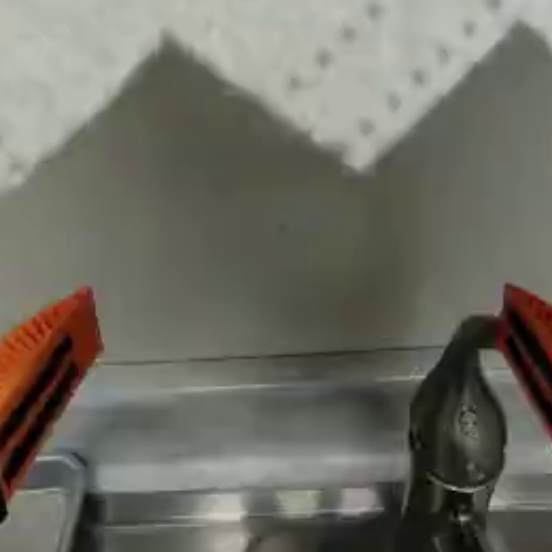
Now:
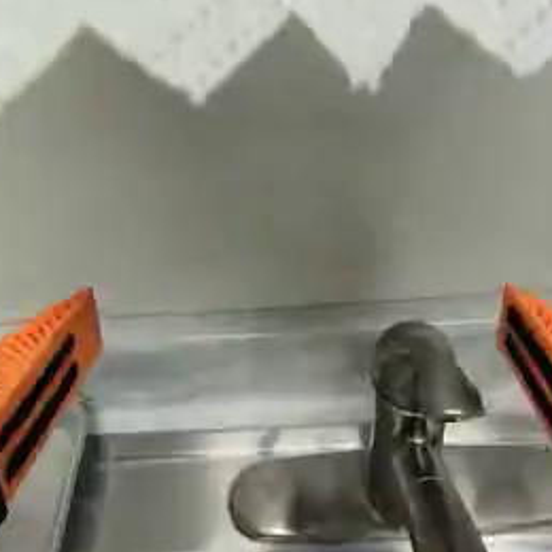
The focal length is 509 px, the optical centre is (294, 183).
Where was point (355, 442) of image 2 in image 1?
[381, 506]
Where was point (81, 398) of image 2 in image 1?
[79, 453]
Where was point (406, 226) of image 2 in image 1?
[438, 269]
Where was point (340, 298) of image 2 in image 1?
[363, 345]
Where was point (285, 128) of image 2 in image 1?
[312, 163]
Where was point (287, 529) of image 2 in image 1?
out of view
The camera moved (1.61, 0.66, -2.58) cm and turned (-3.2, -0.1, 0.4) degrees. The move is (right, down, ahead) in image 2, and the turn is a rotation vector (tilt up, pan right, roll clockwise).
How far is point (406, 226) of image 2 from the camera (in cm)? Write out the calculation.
Match in image 1: (438, 269)
Lens distortion: small
With the camera's turn undone = (438, 269) rotated by (3.2, 0.1, -0.4) degrees = (438, 239)
Parallax in x = 438 - 406 = 32 px
Pixels from centre = 438 - 294 = 144 px
Depth = (focal length * move right - pixels from centre * move ahead) / parallax = (509 * 1.61 - 144 * (-2.58)) / 32 = (819.49 - (-371.52)) / 32 = 1191.01 / 32 = 37.2 cm
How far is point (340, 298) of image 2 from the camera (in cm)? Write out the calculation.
Match in image 1: (363, 345)
Lens distortion: small
With the camera's turn undone = (363, 345) rotated by (3.2, 0.1, -0.4) degrees = (364, 314)
Parallax in x = 364 - 340 = 24 px
Pixels from centre = 364 - 294 = 70 px
Depth = (focal length * move right - pixels from centre * move ahead) / parallax = (509 * 1.61 - 70 * (-2.58)) / 24 = (819.49 - (-180.6)) / 24 = 1000.09 / 24 = 41.7 cm
